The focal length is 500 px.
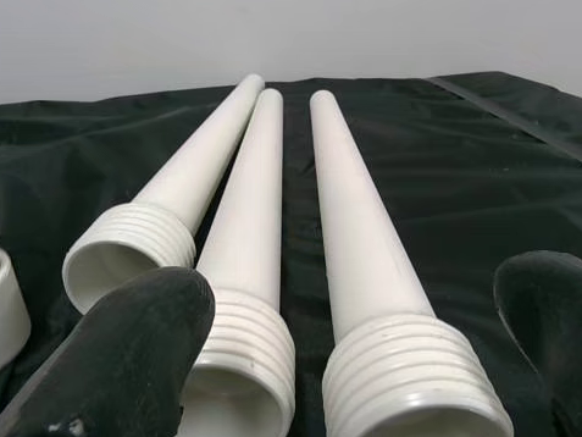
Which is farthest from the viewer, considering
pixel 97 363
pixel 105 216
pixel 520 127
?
pixel 520 127

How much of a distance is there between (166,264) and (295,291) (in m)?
0.05

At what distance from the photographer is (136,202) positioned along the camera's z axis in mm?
202

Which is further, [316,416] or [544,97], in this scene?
[544,97]

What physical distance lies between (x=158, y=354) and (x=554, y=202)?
243mm

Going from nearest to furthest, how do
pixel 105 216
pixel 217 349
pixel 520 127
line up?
pixel 217 349 → pixel 105 216 → pixel 520 127

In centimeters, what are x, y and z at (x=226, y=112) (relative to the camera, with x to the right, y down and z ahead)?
(-4.7, -7.7, 36.4)

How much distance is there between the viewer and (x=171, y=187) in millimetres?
223

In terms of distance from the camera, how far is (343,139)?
0.937ft

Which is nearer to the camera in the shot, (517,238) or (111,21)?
(517,238)

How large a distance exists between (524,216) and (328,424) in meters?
0.17

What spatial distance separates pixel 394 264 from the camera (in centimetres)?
16.0

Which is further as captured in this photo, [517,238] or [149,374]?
[517,238]

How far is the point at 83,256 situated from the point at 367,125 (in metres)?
0.26

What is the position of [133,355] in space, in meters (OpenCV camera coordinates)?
(-0.021, 0.018, 0.066)

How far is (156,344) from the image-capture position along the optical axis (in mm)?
71

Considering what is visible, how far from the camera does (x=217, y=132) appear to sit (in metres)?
0.31

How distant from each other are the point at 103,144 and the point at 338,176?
18.8cm

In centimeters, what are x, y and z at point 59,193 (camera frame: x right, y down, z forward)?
(-12.4, -1.3, 27.0)

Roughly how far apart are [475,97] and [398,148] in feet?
0.56

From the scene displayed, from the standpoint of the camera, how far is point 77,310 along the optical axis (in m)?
0.19

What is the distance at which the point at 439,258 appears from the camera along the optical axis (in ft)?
0.67

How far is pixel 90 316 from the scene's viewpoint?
0.244 feet
